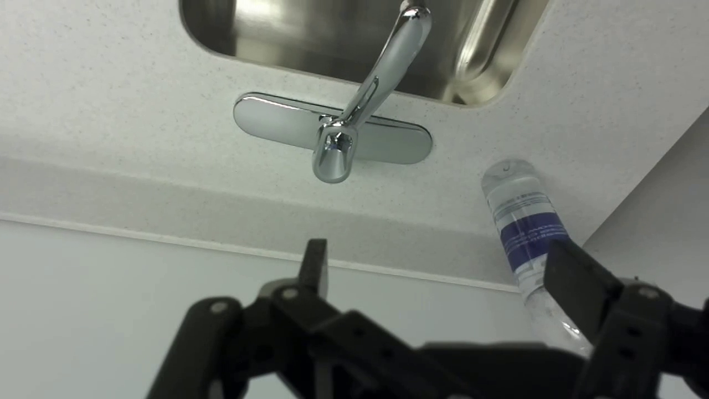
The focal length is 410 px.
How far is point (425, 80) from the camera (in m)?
0.572
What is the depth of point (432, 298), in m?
0.550
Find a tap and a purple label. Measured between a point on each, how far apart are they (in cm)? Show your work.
Tap: at (333, 154), depth: about 42.7 cm
Purple label: at (528, 234), depth: about 48.0 cm
Difference in the image plane: about 24.3 cm
Depth difference = 48.0 - 42.7 = 5.3 cm
Total distance = sqrt(difference in the image plane^2 + depth difference^2) = sqrt(24.3^2 + 5.3^2) = 24.9 cm
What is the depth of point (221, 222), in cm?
54.5
